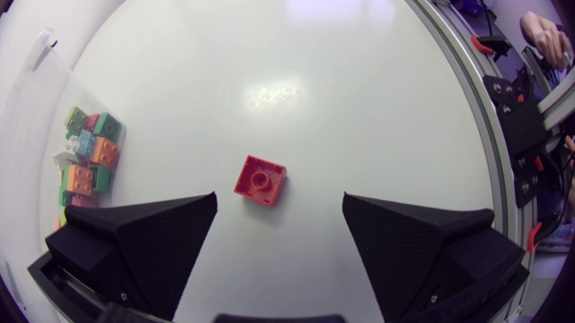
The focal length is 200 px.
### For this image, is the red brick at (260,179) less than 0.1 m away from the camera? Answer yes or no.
No

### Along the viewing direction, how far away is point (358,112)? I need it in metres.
Roughly 0.185 m

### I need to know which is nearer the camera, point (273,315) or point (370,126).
Point (273,315)

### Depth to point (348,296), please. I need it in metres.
Roughly 0.132 m

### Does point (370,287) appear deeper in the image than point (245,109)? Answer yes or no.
No

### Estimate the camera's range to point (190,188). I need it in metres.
Roughly 0.180 m

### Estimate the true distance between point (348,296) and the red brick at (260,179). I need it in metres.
Roughly 0.128 m

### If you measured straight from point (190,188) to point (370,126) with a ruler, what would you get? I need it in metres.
Roughly 0.182 m

